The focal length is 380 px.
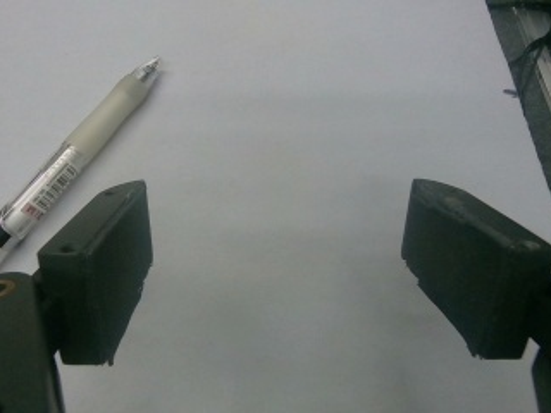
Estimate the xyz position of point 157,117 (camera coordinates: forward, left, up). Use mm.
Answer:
(155, 50, 37)

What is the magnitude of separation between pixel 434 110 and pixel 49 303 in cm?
14.9

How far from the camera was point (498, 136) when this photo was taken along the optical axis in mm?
149

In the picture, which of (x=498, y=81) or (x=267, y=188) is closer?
(x=267, y=188)

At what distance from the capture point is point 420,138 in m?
0.149

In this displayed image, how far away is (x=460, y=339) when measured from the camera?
0.117 metres

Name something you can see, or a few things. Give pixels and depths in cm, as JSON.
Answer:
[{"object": "frosted grip", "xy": [107, 116], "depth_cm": 14.5}]

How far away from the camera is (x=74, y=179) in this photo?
0.466ft

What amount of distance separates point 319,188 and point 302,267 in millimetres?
31

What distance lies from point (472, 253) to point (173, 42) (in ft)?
0.516

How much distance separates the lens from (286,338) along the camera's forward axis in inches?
4.59

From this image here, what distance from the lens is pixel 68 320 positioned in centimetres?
6.7

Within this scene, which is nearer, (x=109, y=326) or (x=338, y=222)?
(x=109, y=326)

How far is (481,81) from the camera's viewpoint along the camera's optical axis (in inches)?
6.34

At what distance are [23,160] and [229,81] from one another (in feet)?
0.304

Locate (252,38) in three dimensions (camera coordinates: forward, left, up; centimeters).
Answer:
(17.5, 1.1, 7.9)

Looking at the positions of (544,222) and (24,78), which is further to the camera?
(24,78)

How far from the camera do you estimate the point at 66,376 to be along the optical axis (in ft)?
0.362
